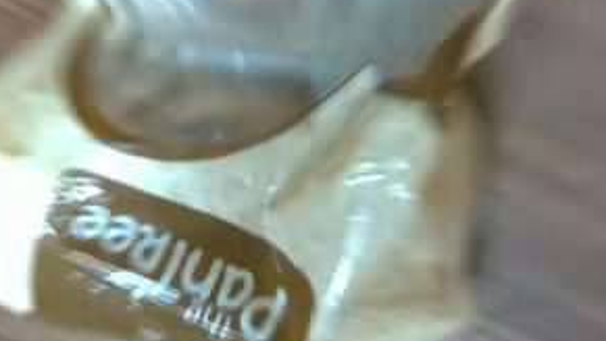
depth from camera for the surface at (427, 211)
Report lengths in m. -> Roughly 0.150 m.
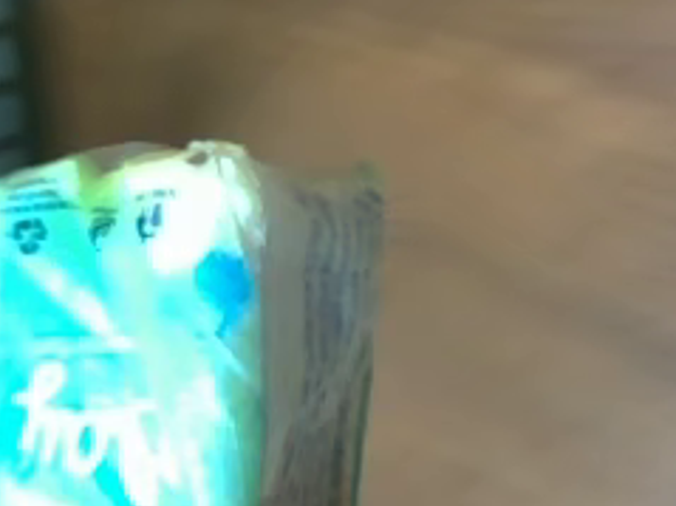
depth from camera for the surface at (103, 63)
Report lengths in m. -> Roughly 0.563 m.
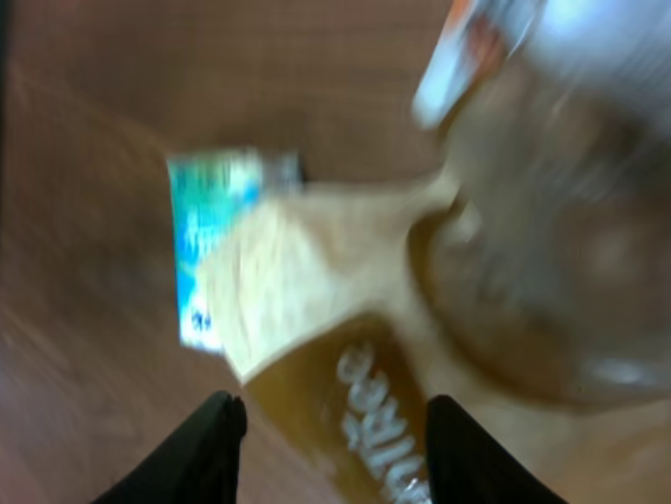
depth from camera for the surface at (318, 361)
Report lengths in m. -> Roughly 0.117 m.
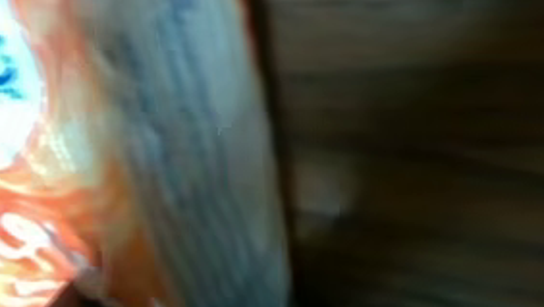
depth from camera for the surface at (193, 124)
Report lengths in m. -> Roughly 0.071 m.
